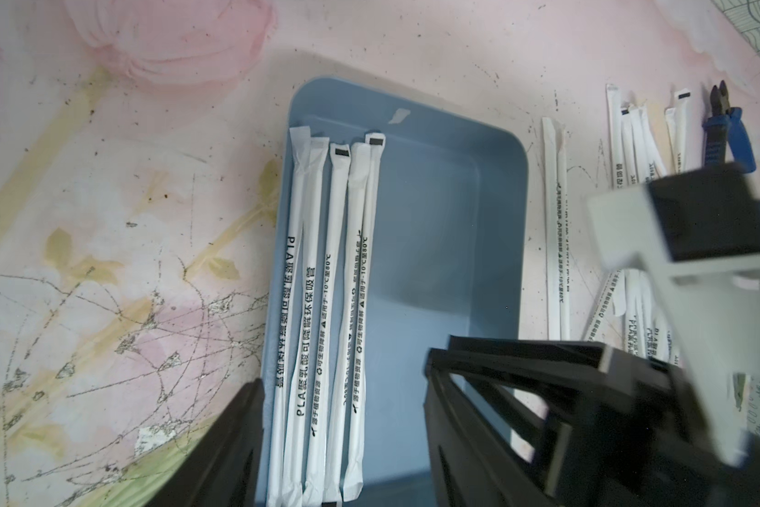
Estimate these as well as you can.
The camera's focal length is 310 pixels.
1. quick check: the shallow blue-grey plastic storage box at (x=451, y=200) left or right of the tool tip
right
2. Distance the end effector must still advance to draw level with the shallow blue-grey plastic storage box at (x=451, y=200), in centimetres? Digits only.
17.2
